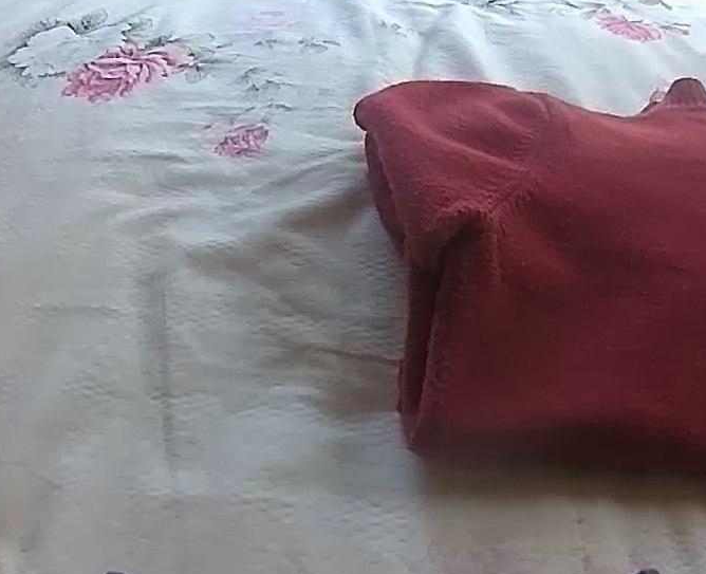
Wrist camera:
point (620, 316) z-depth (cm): 30.2
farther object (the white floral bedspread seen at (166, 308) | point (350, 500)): white floral bedspread seen at (166, 308)
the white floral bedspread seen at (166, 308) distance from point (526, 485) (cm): 21.0
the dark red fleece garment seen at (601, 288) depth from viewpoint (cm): 31.5
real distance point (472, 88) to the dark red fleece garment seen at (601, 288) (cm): 17.4
